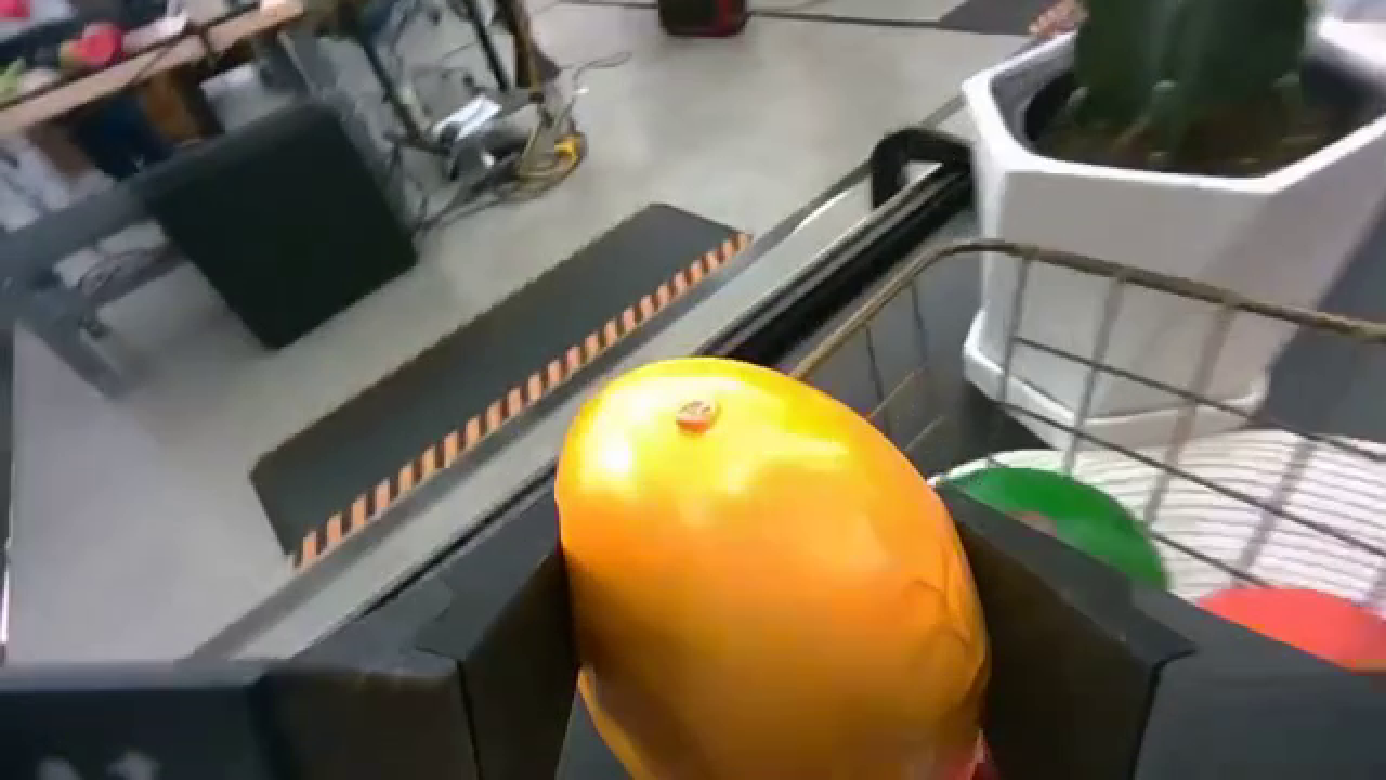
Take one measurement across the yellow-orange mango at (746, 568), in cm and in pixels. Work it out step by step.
Physical size ~ 4.7 cm
Opposite edges: (568, 568), (969, 568)
Apparent size = 969 - 568 = 401 px
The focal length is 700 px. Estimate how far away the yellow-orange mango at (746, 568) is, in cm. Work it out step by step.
Distance from the camera = focal length * physical size / apparent size = 700 * 4.7 / 401 = 8.2 cm
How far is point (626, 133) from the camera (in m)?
2.88
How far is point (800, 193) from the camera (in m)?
2.19
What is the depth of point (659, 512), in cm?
7.9
